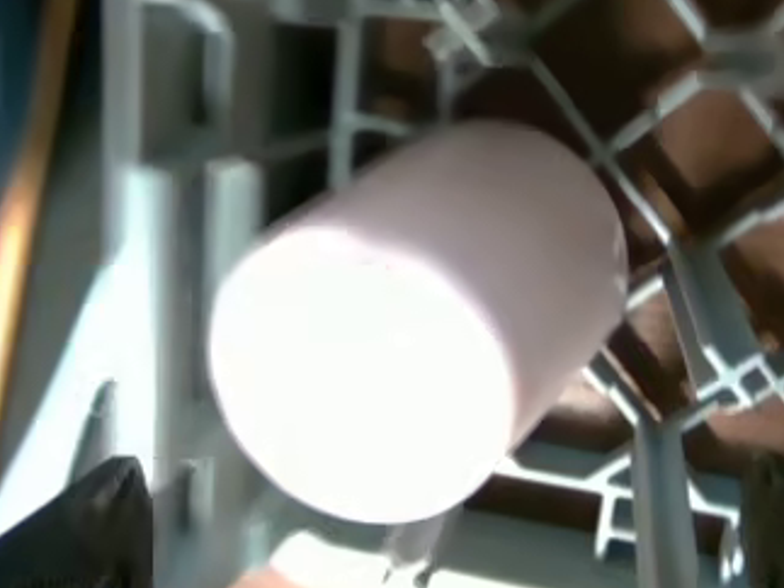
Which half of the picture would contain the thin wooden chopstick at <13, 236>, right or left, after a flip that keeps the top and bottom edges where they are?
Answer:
right
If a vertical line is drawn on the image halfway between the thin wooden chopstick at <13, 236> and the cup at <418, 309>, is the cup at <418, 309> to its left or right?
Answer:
right
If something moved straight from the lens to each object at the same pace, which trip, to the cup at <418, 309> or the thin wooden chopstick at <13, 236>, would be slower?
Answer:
the thin wooden chopstick
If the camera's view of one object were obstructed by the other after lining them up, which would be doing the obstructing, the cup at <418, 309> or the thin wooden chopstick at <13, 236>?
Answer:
the cup
